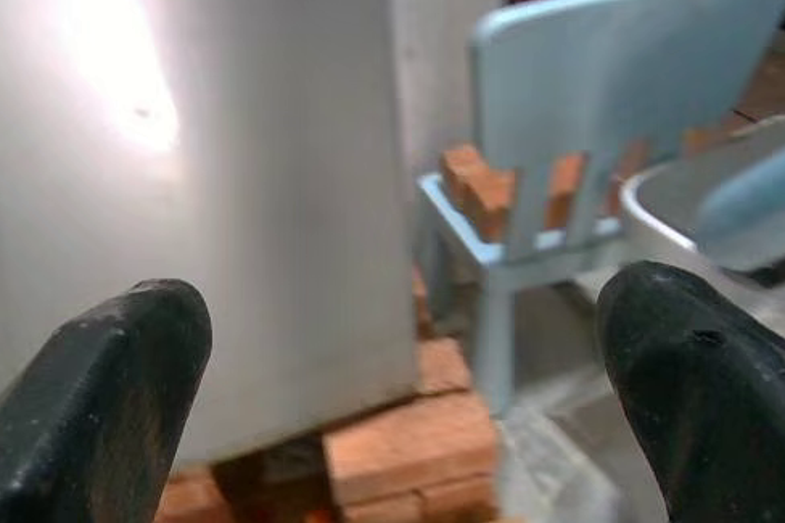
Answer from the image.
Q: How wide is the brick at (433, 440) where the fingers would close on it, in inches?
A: Around 3.9 inches, I'd say.
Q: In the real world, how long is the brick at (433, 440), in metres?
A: Probably 0.211 metres.
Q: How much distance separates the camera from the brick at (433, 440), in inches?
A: 31.9 inches, roughly.
